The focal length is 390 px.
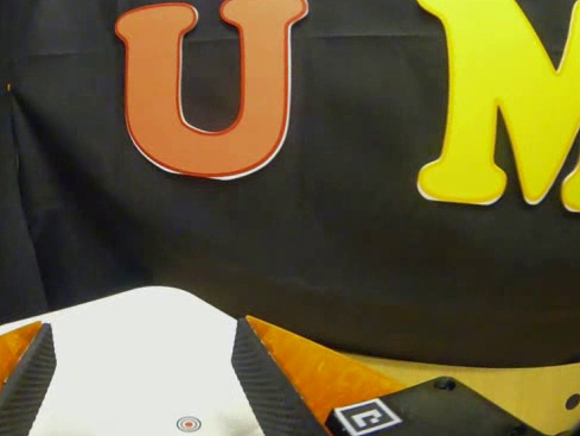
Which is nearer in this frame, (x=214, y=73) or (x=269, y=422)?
(x=269, y=422)

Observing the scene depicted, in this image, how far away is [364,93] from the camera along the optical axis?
16.42 inches

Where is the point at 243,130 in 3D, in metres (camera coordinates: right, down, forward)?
(-0.056, -0.126, 0.468)

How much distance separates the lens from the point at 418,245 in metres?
0.452

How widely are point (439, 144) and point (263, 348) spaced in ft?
1.178

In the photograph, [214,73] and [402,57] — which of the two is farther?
[214,73]

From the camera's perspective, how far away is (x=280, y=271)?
20.43 inches

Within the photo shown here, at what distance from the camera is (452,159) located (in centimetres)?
40.7

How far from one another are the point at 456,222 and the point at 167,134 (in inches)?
15.94

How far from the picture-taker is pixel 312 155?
1.501 feet

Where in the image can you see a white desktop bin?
(134,406)

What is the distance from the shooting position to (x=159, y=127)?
1.633ft

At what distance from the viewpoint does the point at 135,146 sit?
1.711ft

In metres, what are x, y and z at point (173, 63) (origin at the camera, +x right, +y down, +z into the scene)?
(-0.149, -0.242, 0.465)

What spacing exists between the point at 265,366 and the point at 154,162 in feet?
1.516

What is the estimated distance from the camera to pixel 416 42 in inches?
14.97

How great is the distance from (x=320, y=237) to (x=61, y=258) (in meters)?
0.505

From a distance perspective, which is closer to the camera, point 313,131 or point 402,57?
point 402,57
